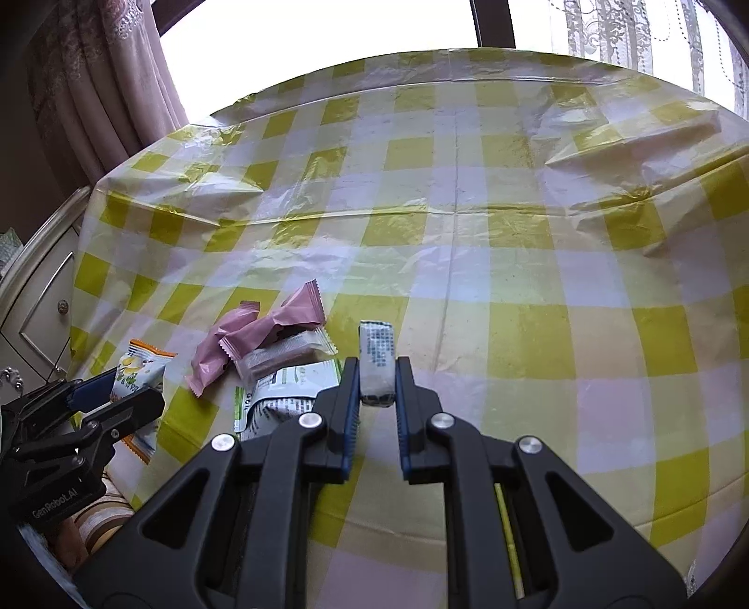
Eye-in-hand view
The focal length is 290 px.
- Camera distance of the small grey wrapped bar, in inches? Reply in plain English.
- Estimated at 4.3 inches.
- Can you estimate how wide the small grey wrapped bar actually is, in inches? Reply in plain English.
- Just about 0.5 inches.
